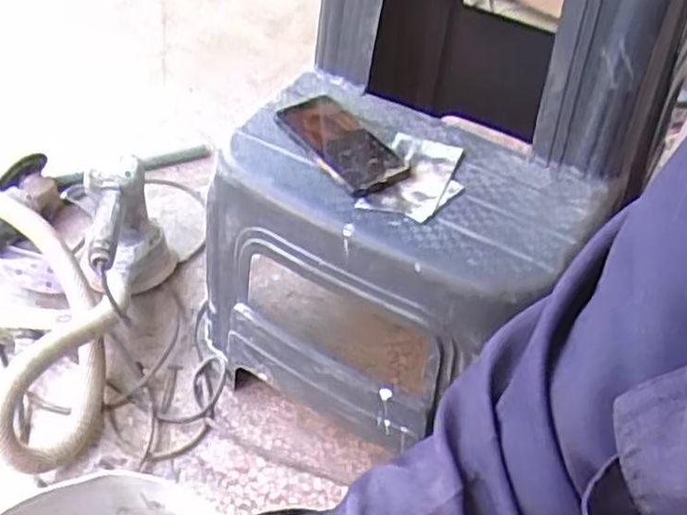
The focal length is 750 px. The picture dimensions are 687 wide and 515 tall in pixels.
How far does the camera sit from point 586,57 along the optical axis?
2.401ft

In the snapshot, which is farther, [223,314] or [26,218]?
[26,218]

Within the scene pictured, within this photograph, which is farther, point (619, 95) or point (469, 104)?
point (469, 104)

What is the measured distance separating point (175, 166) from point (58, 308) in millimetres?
358

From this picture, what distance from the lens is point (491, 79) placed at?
1.349 meters

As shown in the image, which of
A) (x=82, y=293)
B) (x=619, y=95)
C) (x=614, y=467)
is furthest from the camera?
(x=82, y=293)

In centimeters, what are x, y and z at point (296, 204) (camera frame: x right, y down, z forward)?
(-4.9, -5.4, 76.8)

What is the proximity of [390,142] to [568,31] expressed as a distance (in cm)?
21.3

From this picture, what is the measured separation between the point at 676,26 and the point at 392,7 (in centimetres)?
33.8

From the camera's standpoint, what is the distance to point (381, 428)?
2.707 ft

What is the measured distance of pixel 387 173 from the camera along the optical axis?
768 millimetres

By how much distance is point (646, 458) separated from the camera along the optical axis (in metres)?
0.261

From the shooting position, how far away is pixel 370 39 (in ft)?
2.865

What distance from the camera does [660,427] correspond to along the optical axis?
0.860 ft

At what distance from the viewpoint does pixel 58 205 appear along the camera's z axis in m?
1.165

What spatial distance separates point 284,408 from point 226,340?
11.7 centimetres

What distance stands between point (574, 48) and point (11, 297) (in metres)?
0.828

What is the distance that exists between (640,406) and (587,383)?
37 millimetres

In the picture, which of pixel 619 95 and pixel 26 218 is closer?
pixel 619 95

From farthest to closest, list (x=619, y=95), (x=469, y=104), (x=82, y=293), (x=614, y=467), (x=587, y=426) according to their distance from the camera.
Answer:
(x=469, y=104), (x=82, y=293), (x=619, y=95), (x=587, y=426), (x=614, y=467)

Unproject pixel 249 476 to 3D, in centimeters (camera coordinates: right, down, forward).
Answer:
(-11.4, 26.5, 90.3)

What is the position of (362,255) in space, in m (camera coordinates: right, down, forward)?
(0.019, -0.002, 0.730)

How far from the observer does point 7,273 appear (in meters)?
1.068
